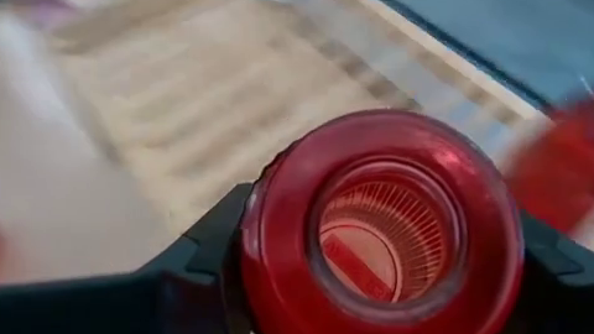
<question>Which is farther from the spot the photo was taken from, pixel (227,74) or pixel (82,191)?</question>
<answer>Pixel (82,191).</answer>
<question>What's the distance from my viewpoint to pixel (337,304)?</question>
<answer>6.9 cm.</answer>
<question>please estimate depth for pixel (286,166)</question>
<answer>7.7 cm.</answer>
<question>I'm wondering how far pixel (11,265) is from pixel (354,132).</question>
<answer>42.4 cm.</answer>
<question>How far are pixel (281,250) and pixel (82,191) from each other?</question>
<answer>42.1 cm.</answer>
